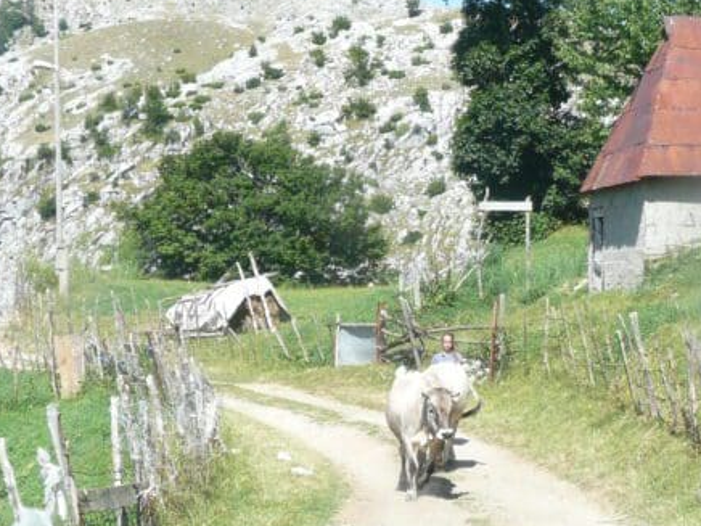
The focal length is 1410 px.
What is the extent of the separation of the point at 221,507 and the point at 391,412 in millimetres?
2733

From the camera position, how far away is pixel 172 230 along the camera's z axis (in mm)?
63334

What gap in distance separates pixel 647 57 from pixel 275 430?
2681 cm

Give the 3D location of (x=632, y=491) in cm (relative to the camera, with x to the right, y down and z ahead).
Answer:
(311, 251, 1533)

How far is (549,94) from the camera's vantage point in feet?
168

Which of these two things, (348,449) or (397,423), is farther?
(348,449)

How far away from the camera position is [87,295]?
48.3m

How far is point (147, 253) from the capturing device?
214 ft

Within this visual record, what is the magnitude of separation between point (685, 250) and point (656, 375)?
13257mm

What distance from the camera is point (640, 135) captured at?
32.1 m

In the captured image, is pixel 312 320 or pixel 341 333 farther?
pixel 312 320

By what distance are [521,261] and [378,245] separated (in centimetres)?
2620

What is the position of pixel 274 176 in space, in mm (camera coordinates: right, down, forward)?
(-3531, -4009, 65992)

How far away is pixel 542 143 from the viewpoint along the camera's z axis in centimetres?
5050

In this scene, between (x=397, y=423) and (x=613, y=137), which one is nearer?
(x=397, y=423)

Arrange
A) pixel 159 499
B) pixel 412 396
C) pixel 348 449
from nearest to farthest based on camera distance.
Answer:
pixel 159 499 → pixel 412 396 → pixel 348 449

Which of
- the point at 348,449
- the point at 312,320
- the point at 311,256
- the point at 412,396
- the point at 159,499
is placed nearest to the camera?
the point at 159,499

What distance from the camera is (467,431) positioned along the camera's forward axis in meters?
21.7

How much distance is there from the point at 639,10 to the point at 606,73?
2.34m

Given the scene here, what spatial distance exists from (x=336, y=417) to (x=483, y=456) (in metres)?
5.71

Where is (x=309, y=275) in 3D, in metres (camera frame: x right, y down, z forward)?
(-1.86, 0.60, 64.58)

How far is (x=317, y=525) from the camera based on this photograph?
14298mm

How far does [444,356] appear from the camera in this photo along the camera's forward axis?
18.7 meters
